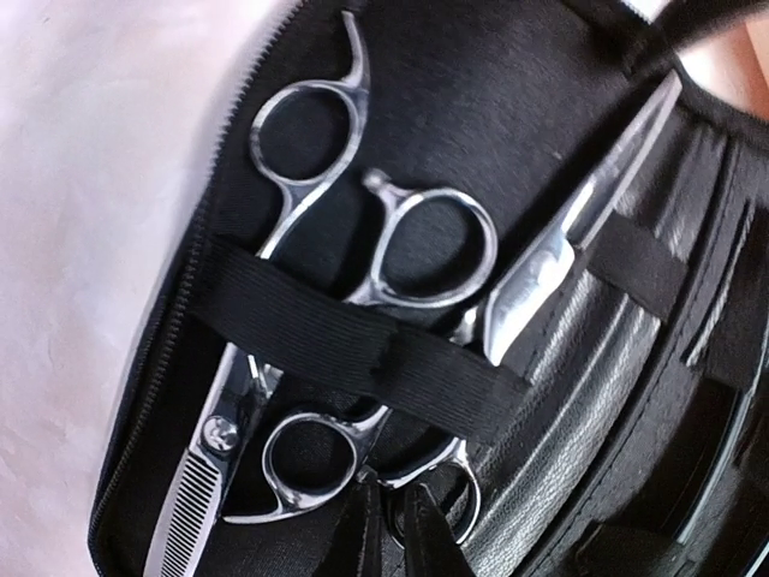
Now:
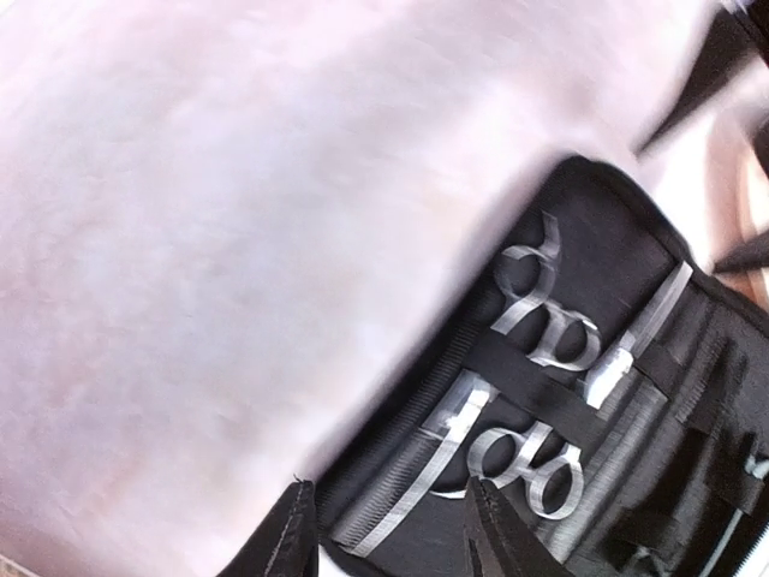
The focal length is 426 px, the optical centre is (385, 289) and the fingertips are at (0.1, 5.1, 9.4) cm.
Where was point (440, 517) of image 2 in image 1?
[258, 559]
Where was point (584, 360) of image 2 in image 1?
[478, 273]
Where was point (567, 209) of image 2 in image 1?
[392, 3]
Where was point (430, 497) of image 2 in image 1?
[228, 531]
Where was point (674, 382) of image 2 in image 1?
[675, 293]
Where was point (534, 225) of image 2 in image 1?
[332, 45]
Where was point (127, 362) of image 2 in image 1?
out of view
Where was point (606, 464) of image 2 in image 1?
[547, 453]
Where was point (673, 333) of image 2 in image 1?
[663, 202]
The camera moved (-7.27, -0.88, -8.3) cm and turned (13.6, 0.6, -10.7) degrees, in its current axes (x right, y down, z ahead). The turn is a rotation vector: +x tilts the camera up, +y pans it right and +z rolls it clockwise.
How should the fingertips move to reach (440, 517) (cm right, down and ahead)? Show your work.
Match in image 1: (258, 559)
Lens distortion: too large to triangulate
Depth: about 16.2 cm
Right of the camera: about 2.3 cm
Down from the camera: about 9.7 cm
From the fingertips = (right, down, depth) - fingertips = (2.3, 9.7, 16.2) - (0.1, 5.1, 9.4) = (2.2, 4.6, 6.8) cm
Is that point where the fingertips would close? no
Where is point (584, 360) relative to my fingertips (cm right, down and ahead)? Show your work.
Match in image 1: (478, 273)
Lens distortion: too large to triangulate
Depth: about 17.5 cm
Right of the camera: about 8.9 cm
Down from the camera: about 3.2 cm
From the fingertips = (right, down, depth) - fingertips = (8.9, 3.2, 17.5) - (0.1, 5.1, 9.4) = (8.8, -1.9, 8.1) cm
Is that point where the fingertips would close? no
